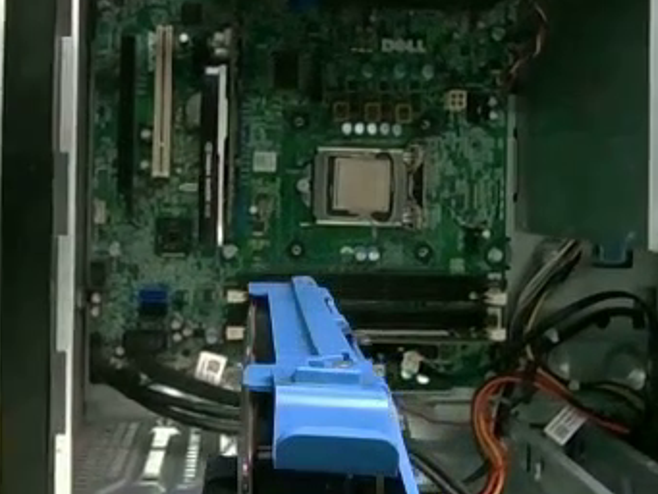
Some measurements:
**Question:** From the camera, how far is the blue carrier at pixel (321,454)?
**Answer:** 11.1 cm.

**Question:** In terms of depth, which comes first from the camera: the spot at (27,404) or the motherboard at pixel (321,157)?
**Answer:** The spot at (27,404) is closer.

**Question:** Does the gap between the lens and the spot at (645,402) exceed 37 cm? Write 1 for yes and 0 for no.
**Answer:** 1

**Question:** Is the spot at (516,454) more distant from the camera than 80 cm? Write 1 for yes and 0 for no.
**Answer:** 0

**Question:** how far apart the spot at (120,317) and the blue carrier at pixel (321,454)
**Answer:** That's roughly 34.6 cm.

